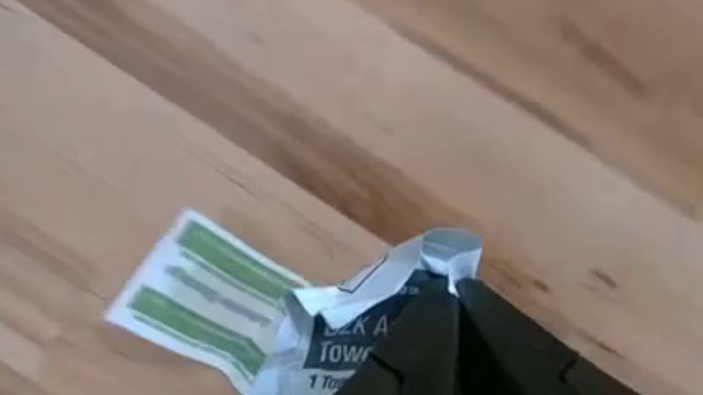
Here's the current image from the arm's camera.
viewer distance to the spot at pixel column 344, row 214 (inches)	5.9
sensor-to-spot at pixel column 392, row 23 distance (inches)	5.6
camera-nearest of the spot at pixel column 551, row 93 and the narrow pale-green strip seen at column 201, row 301	spot at pixel column 551, row 93
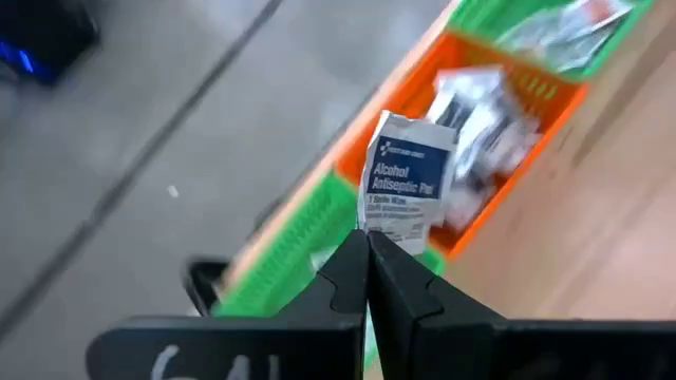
viewer distance to the spot at pixel column 63, row 322 (inches)	62.0
sensor-to-end green basket seen at column 282, row 245 distance (inches)	10.7
camera-nearest of the spot at pixel column 626, row 208 and the alcohol wipe packet seen at column 408, row 182	alcohol wipe packet seen at column 408, row 182
